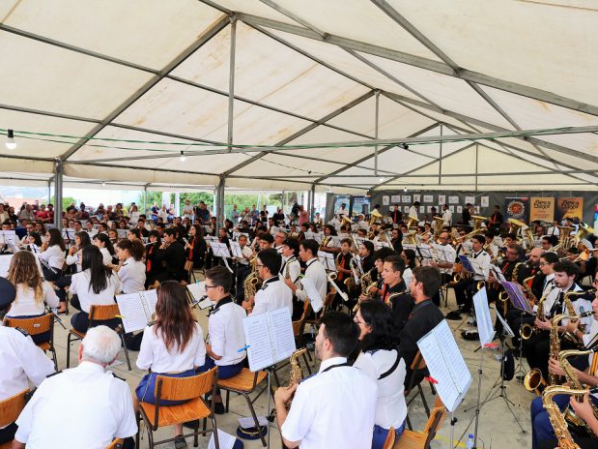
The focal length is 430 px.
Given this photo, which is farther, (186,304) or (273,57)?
(273,57)

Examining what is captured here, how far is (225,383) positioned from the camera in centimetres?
376

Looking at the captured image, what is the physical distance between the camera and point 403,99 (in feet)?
38.5

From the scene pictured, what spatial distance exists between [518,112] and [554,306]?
3932 millimetres

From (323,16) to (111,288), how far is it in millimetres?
4384

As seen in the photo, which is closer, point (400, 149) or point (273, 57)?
point (273, 57)

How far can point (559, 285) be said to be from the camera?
187 inches

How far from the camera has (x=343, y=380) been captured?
216cm

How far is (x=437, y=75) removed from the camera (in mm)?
6493

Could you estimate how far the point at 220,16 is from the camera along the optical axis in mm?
7770

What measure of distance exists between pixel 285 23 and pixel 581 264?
248 inches

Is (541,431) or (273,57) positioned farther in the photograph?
(273,57)

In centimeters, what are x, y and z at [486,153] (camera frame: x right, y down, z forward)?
(840, -318, 1897)

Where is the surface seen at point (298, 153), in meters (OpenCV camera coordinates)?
(-0.03, -2.41, 14.55)

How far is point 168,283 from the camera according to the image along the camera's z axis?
351 centimetres

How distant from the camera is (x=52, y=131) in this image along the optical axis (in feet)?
31.2

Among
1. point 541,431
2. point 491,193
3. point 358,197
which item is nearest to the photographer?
point 541,431

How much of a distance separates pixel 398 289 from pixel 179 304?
2397 millimetres

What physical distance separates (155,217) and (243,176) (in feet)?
20.6

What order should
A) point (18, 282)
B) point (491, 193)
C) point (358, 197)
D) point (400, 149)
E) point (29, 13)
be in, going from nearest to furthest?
1. point (18, 282)
2. point (29, 13)
3. point (400, 149)
4. point (491, 193)
5. point (358, 197)

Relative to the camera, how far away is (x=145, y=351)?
3.39 m

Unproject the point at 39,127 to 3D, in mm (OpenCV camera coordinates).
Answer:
(-5505, -2059, 9246)

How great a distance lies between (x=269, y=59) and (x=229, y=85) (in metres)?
0.98
